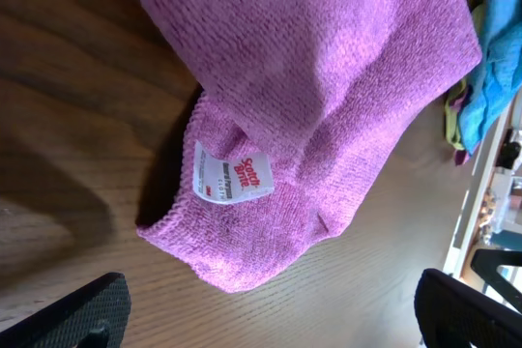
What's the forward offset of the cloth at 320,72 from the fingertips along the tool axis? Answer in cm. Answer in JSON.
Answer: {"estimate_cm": 4.9}
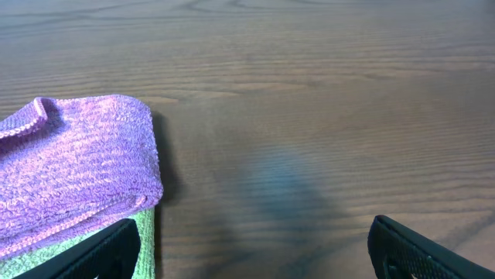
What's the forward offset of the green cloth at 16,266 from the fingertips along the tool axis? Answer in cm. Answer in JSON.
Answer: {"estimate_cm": 3.9}
